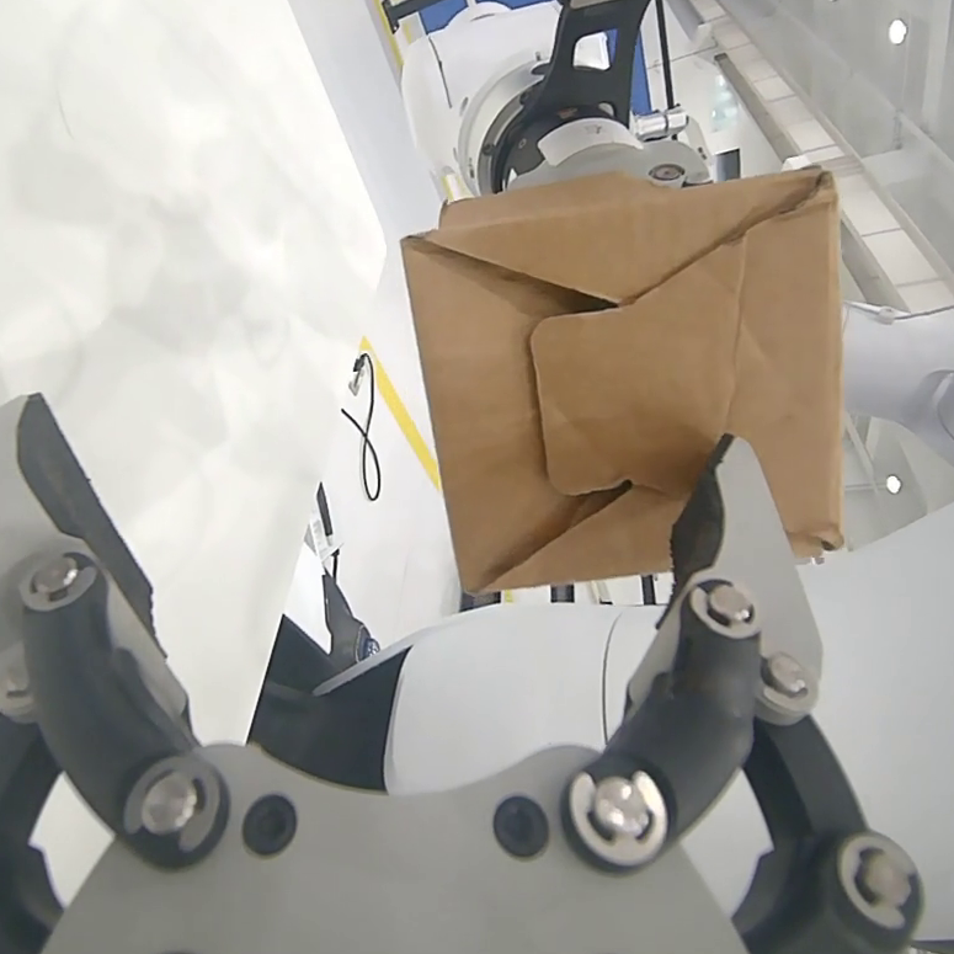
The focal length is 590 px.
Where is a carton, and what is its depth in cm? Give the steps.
Location: (637, 305)
Edges: (429, 396), (841, 352)
Size in pixels = sqrt((841 - 429)^2 + (396 - 352)^2) = 414 px
Actual size: about 8.2 cm
Distance = focal length * actual size / size in pixels = 590 * 8.2 / 414 = 11.7 cm
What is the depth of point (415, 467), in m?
2.217
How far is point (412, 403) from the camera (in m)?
2.292
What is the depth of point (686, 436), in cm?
12.4
